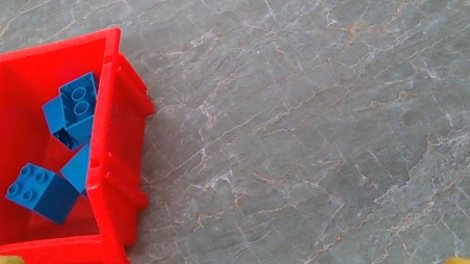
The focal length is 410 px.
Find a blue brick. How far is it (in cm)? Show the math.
Location: (38, 190)
Opposite edges: (17, 179), (73, 206)
Size in pixels = sqrt((73 - 17)**2 + (206 - 179)**2) = 62 px
Real size ~ 4.8 cm
Depth = focal length * real size / size in pixels = 410 * 4.8 / 62 = 31.7 cm
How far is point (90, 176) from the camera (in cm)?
25.7
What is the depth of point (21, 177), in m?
0.319
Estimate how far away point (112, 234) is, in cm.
26.1
